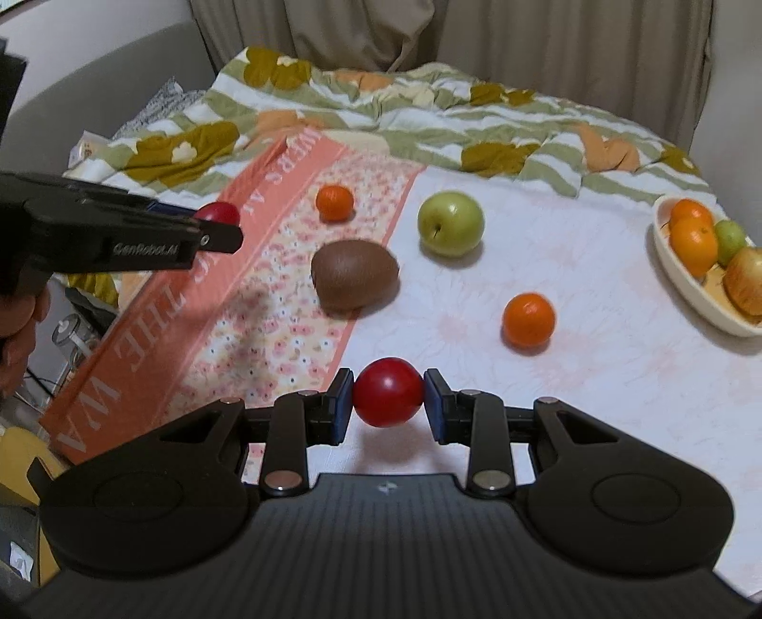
Measured across, the apple @ x=451, y=220 comes to 2.1 in.
The distance between the lens and the apple @ x=451, y=220 is 10.4 in.
